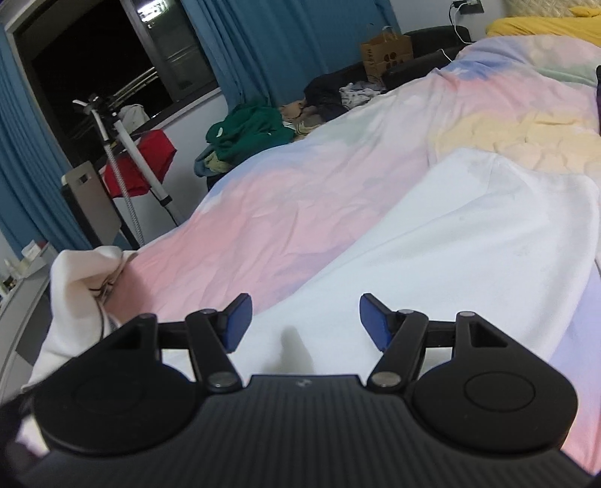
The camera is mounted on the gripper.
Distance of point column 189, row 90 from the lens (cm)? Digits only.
157.5

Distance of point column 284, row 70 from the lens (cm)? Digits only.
157.5

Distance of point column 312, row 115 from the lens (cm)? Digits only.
138.2

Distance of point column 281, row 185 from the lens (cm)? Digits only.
50.0

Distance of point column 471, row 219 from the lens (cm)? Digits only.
25.9

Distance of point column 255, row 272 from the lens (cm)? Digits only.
36.5

